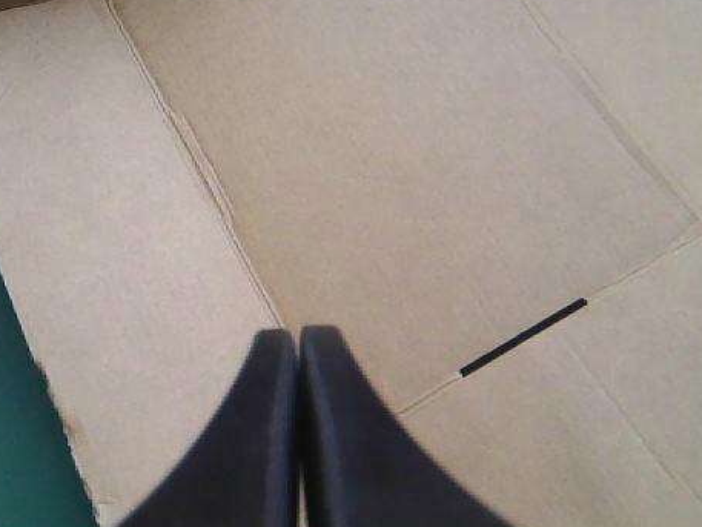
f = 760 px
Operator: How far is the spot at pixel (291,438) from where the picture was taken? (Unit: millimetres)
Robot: 90 millimetres, roughly.
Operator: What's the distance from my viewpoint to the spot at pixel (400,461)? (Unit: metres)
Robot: Around 0.082 metres.
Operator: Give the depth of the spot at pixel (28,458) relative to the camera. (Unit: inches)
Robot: The depth is 13.2 inches.
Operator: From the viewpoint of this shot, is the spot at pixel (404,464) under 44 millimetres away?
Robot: no
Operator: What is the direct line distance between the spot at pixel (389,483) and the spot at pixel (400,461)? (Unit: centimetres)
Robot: About 0.4 centimetres apart.
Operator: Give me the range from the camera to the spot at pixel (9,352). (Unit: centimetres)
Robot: The spot at pixel (9,352) sits about 35.9 centimetres away.
